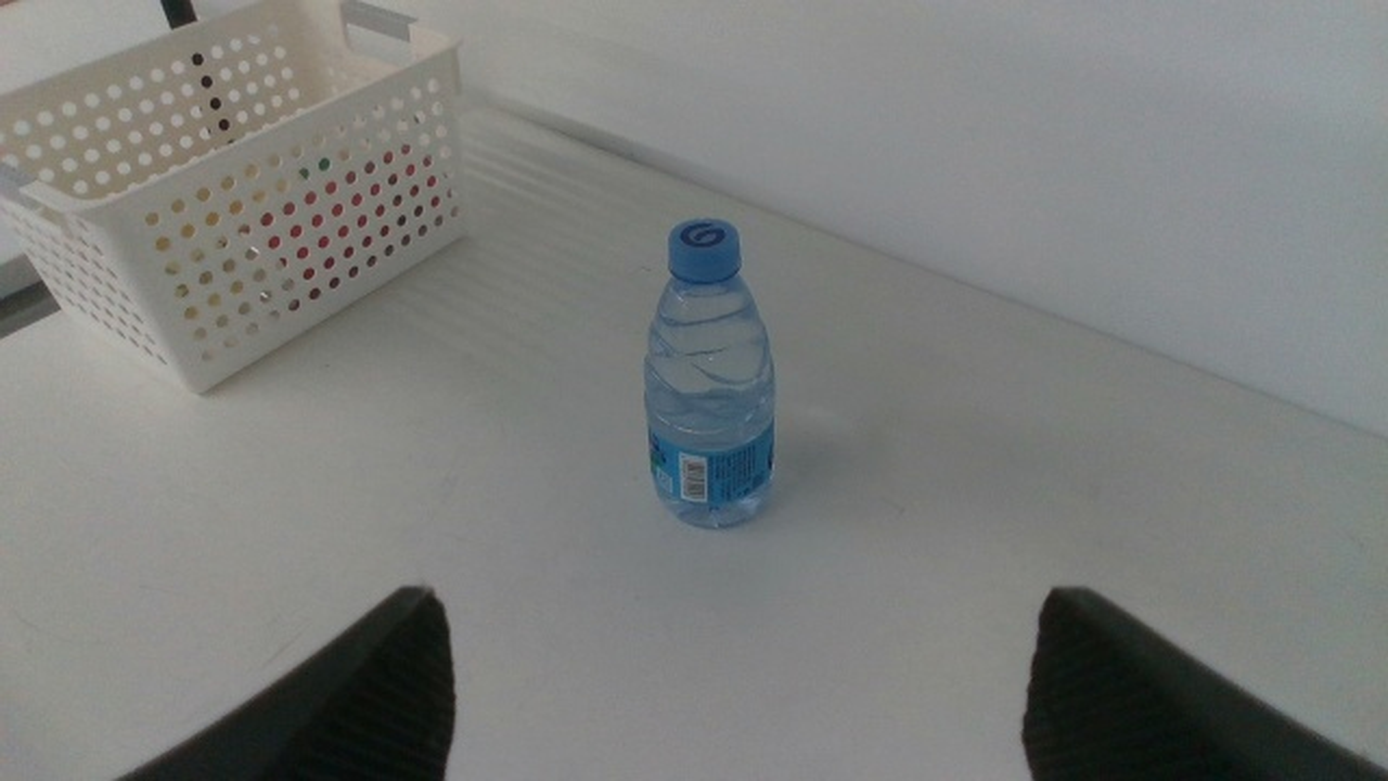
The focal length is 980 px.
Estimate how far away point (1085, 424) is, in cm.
56.0
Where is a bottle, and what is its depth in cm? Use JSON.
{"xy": [710, 372], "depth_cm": 44.3}
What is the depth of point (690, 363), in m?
0.44
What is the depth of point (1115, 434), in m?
0.55
